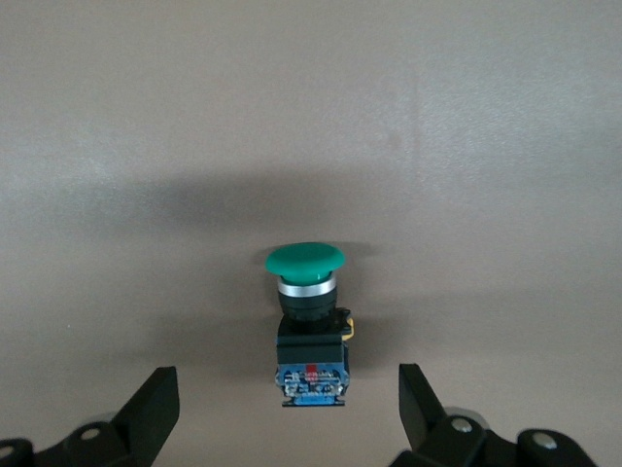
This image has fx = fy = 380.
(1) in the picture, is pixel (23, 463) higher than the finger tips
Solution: No.
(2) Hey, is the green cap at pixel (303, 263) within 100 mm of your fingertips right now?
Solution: Yes.
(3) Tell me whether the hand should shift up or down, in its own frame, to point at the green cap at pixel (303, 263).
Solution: Up.
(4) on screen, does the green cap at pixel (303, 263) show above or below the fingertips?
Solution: Above.
